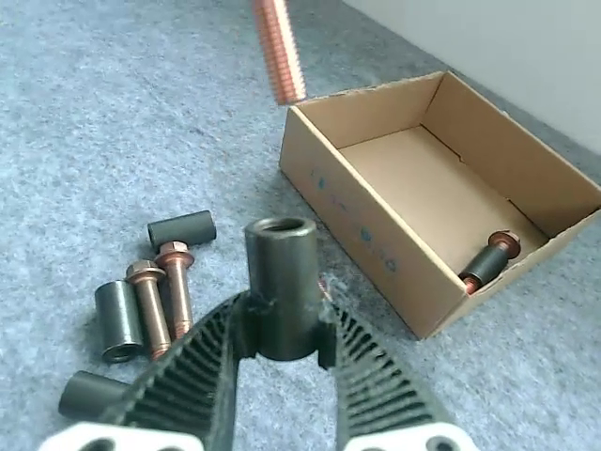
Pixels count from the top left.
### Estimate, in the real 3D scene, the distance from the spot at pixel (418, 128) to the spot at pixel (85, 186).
26.0 centimeters.

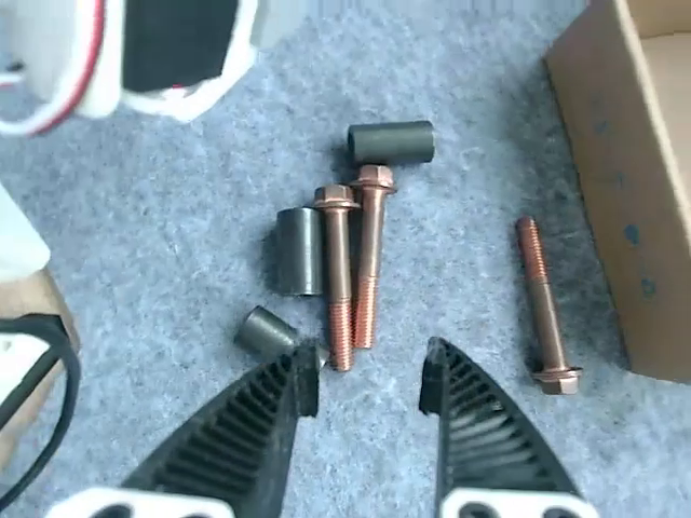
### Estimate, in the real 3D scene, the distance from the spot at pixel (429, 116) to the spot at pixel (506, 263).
7.3 centimeters.

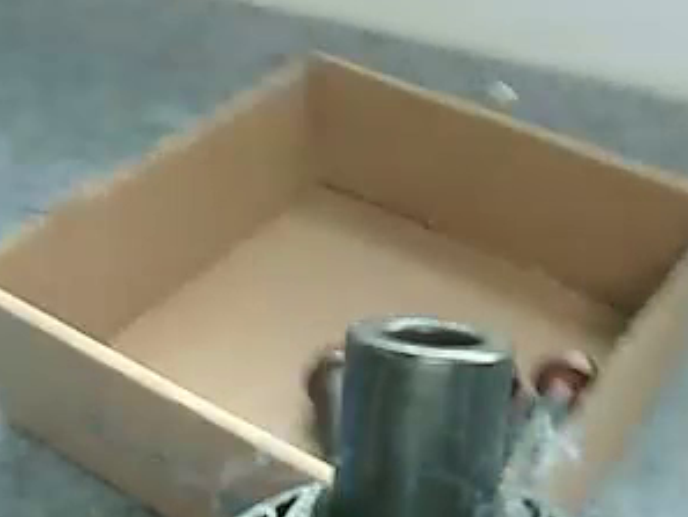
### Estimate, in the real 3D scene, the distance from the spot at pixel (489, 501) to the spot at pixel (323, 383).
17.6 centimeters.

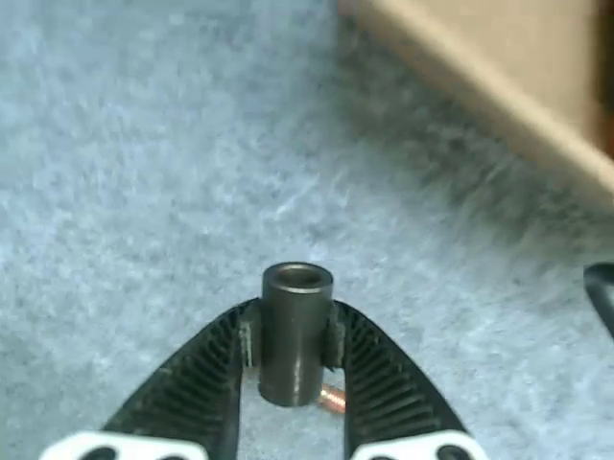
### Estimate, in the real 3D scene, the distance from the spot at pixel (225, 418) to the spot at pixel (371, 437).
2.7 centimeters.

